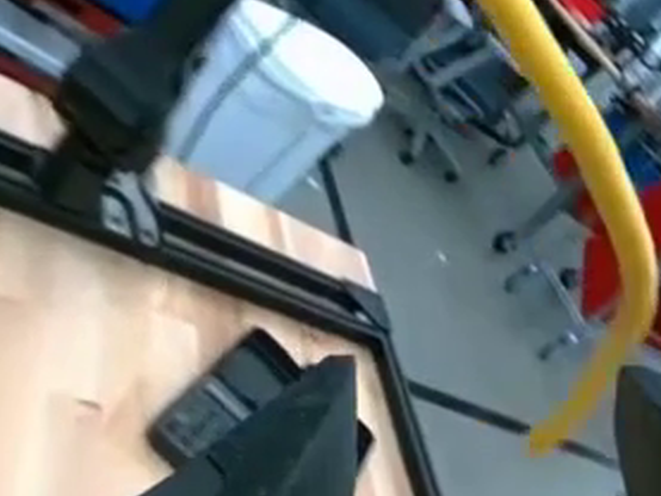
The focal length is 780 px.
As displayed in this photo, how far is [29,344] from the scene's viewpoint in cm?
57.5

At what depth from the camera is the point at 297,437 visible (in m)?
0.08

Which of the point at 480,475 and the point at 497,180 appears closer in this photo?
the point at 480,475

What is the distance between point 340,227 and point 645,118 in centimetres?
153.2

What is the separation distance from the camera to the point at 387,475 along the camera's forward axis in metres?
0.73

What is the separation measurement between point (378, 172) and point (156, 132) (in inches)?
108.99

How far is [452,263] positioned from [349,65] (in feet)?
4.55

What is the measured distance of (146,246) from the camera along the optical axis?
709mm

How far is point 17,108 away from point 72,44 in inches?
58.85

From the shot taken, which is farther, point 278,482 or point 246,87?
point 246,87

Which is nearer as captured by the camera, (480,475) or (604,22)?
(480,475)

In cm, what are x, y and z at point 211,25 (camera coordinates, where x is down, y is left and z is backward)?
(-17.3, 9.0, -61.7)

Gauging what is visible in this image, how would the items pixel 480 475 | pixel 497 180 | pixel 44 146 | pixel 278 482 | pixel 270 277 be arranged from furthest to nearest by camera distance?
pixel 497 180 > pixel 480 475 > pixel 270 277 > pixel 44 146 > pixel 278 482

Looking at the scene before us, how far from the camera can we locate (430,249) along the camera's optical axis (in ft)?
10.40

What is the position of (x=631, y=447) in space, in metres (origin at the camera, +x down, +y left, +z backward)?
(0.025, -0.038, -0.094)

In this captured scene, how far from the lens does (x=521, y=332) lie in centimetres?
319.0

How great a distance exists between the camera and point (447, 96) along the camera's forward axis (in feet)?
12.14

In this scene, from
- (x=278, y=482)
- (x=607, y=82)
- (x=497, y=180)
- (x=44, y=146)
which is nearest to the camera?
(x=278, y=482)

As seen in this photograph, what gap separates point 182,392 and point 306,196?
2.17 meters

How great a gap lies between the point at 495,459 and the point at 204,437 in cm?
196.0

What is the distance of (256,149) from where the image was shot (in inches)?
75.43

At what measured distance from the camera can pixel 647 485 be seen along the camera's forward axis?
8.9 cm

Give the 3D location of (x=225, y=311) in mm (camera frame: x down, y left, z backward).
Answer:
(60, 96, -742)
